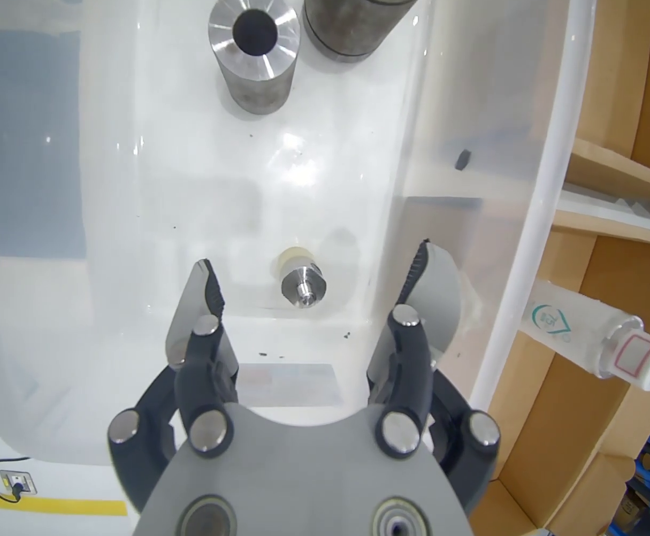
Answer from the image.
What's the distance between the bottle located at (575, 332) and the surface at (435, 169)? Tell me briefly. Just about 12.5 cm.
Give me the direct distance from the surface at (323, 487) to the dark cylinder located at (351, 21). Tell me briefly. About 16.9 cm.
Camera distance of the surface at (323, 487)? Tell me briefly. Somewhere near 5.1 cm.
